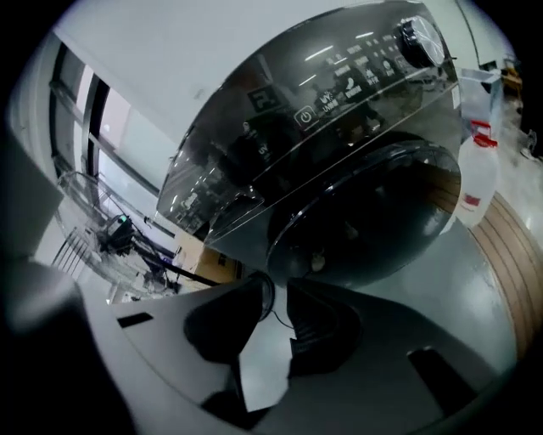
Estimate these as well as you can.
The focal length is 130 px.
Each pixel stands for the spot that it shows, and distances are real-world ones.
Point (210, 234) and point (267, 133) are 8.1 inches apart.
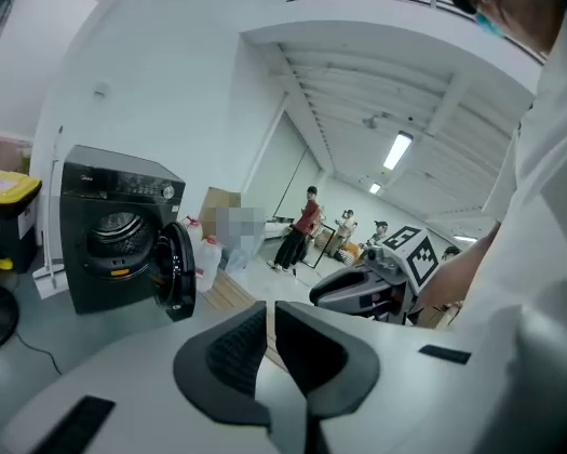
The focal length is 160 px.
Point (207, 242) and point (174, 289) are 29.7 inches apart.
